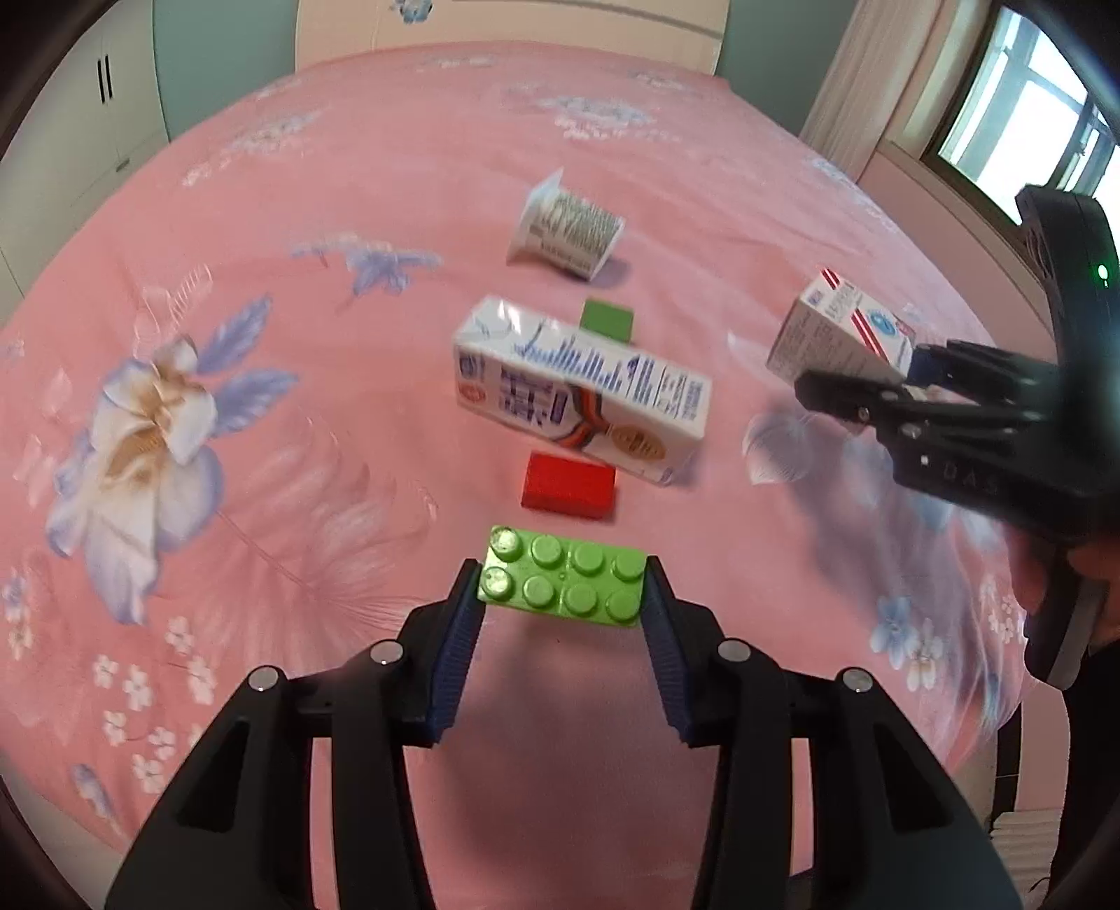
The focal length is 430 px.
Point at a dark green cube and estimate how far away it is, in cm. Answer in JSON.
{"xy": [607, 319], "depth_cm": 23.5}
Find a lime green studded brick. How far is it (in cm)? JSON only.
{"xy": [564, 578], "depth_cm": 10.7}
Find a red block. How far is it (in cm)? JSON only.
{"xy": [569, 485], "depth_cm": 18.9}
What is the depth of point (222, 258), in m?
0.251
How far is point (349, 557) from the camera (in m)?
0.167
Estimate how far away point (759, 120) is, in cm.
85.1
